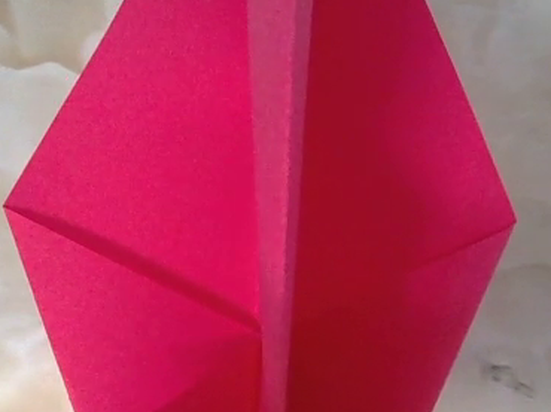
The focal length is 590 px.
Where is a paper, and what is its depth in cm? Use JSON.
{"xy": [259, 211], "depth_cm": 11.6}
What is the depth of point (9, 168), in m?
0.172
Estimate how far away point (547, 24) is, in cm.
15.1
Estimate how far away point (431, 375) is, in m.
0.127
